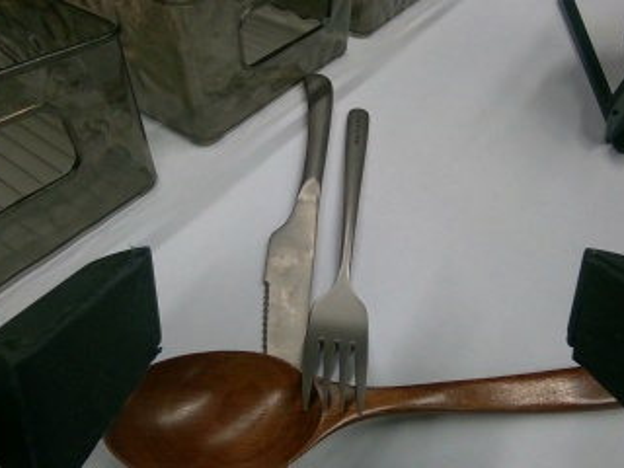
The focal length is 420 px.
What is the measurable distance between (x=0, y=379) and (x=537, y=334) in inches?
6.87

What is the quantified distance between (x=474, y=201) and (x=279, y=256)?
0.106 meters

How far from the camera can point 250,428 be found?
132mm

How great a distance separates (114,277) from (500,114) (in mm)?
266

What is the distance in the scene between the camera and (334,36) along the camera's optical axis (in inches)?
11.25

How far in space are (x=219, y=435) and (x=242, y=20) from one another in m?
0.186

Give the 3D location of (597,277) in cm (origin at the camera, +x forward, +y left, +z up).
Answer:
(7.8, -5.4, -0.8)

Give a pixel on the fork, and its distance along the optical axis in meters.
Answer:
[348, 264], 0.186 meters

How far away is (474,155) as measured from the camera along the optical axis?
0.793ft

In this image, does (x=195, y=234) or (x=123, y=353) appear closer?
(x=123, y=353)

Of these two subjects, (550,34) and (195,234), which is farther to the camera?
(550,34)

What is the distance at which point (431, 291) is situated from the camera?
0.589ft

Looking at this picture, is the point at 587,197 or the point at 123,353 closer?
the point at 123,353

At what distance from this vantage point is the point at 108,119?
17.6cm

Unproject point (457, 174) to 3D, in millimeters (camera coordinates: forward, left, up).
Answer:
(230, -80, 33)

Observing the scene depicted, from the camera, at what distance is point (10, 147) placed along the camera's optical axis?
0.226m

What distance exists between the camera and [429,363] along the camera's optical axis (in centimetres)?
15.8

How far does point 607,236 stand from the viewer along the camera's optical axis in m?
0.204
